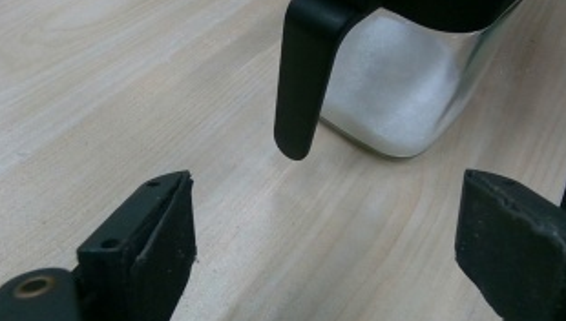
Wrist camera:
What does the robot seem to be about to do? Grasp the container's handle
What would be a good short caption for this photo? Open gripper near a black-handled container
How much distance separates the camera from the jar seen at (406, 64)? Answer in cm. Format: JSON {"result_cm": 20.9}
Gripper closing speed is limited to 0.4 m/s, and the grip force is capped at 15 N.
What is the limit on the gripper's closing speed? 0.4 m/s
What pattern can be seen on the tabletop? It has a pale wood grain with fine streaks.
